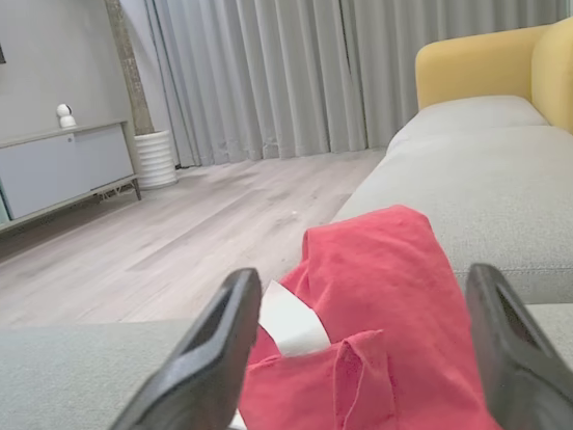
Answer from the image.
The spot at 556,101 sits 1612 millimetres from the camera.
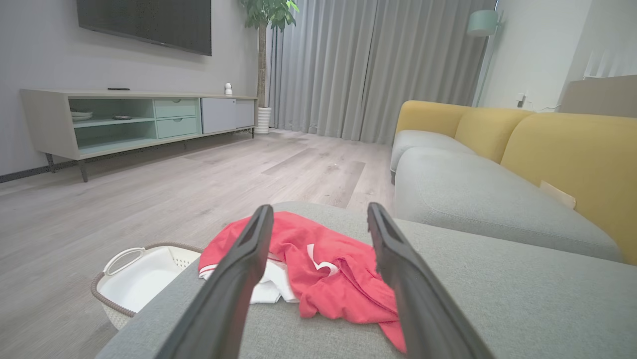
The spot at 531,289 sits 332 millimetres from the camera.
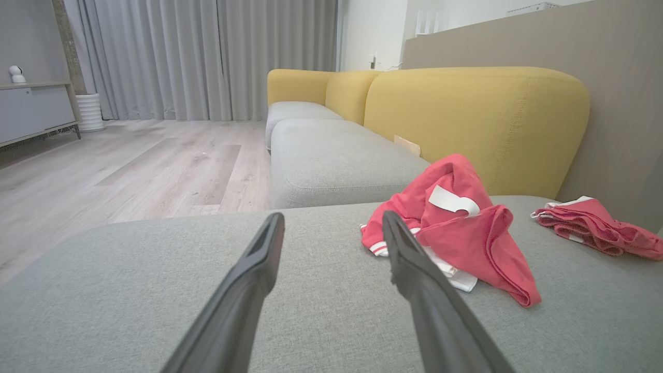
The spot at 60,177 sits 1427 millimetres from the camera.
